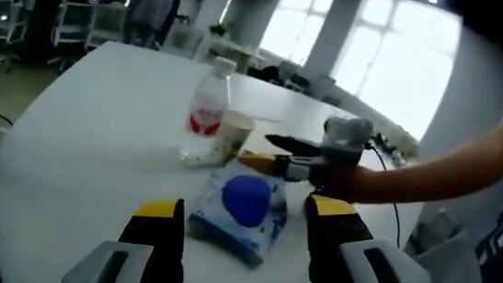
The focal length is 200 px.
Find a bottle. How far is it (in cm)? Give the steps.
Pixel: (211, 100)
Opposite edges: (190, 105), (222, 116)
Size in the image = sqrt((222 - 190)^2 + (116 - 105)^2) = 34 px
Physical size: about 4.9 cm
Distance from the camera = focal length * physical size / size in the image = 200 * 4.9 / 34 = 28.8 cm
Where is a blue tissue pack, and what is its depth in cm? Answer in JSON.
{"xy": [240, 214], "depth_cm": 24.6}
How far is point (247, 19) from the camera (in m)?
5.16
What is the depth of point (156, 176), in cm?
25.8
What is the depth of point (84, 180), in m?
0.19
